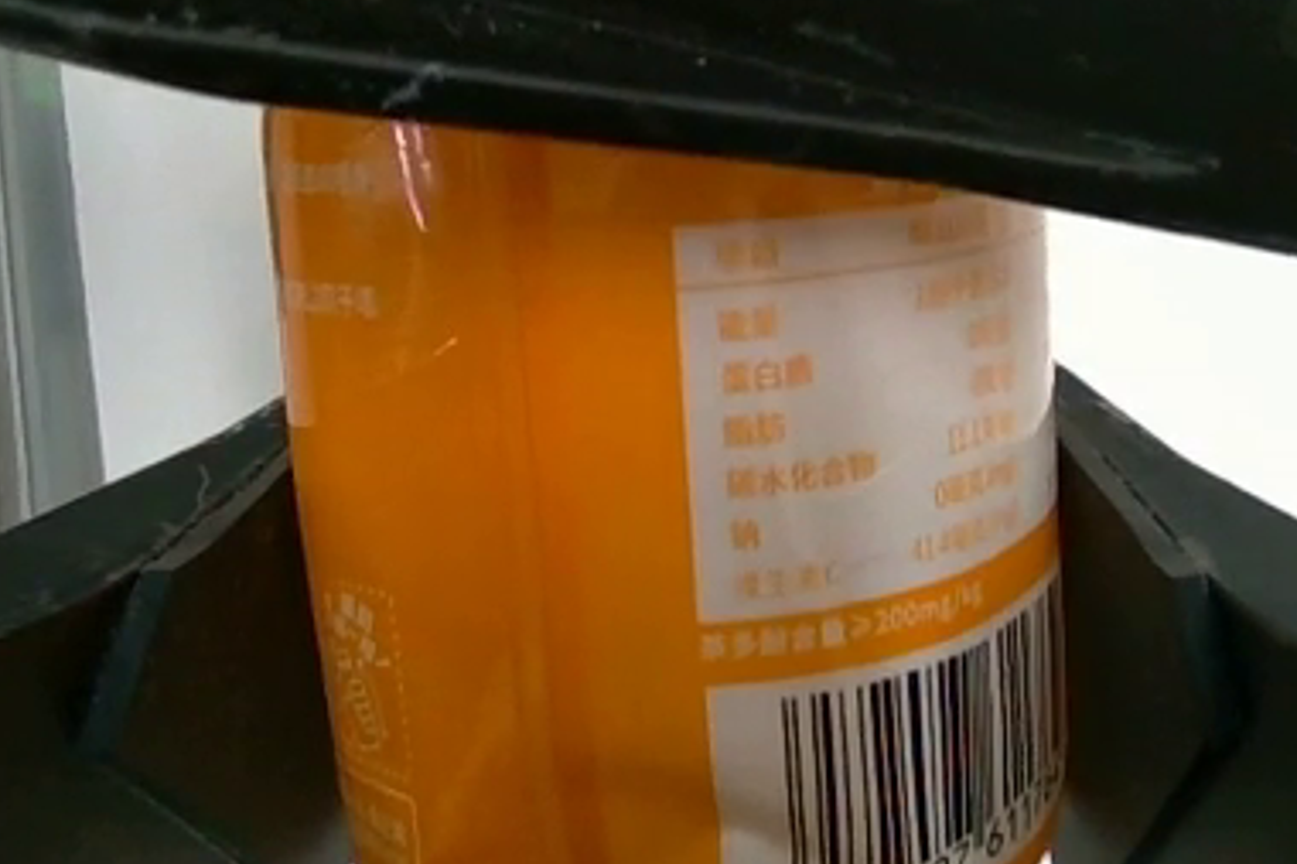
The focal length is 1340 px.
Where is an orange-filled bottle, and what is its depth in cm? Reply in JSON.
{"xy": [677, 438], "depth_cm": 8.9}
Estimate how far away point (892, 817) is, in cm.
9.3
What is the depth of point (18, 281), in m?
0.356
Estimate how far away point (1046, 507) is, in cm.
10.2
